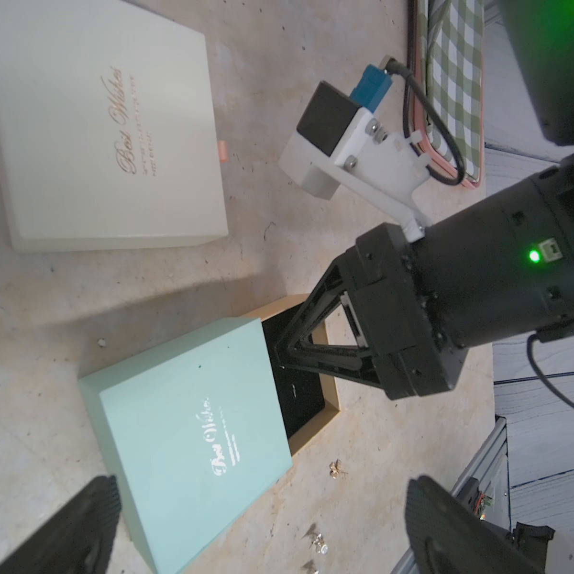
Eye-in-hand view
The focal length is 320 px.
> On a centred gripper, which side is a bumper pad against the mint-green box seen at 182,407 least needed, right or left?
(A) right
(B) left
(A) right
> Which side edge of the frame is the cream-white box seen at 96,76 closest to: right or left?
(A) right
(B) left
(B) left
